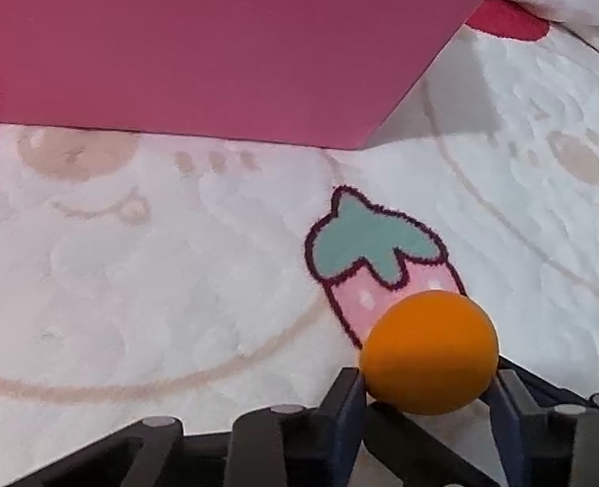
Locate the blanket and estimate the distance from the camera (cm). x=119, y=265, 19.5 centimetres
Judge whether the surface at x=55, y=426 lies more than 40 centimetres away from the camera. No
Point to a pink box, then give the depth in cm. x=119, y=13, 16.7 centimetres
